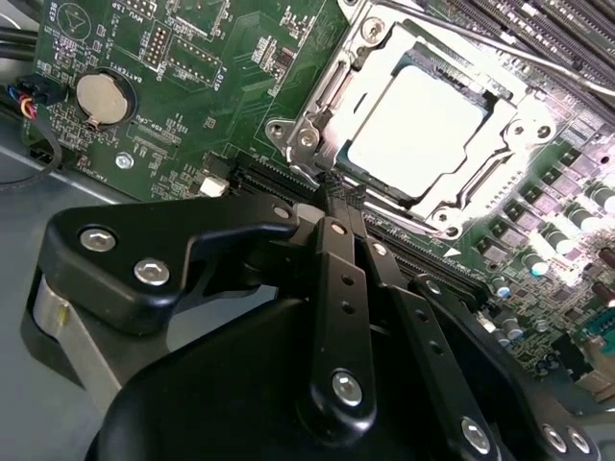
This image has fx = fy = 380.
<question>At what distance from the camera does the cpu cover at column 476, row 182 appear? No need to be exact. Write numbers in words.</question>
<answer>Sixteen centimetres</answer>
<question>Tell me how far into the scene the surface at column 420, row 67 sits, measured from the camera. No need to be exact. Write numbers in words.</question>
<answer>Fourteen centimetres</answer>
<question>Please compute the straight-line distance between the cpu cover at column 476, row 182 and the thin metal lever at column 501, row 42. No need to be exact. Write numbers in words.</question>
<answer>Five centimetres</answer>
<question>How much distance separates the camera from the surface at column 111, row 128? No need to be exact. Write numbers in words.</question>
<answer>Sixteen centimetres</answer>
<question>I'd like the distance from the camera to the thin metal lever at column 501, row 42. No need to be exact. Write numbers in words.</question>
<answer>Fourteen centimetres</answer>
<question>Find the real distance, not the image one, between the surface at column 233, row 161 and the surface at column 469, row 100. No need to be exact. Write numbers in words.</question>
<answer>Nine centimetres</answer>
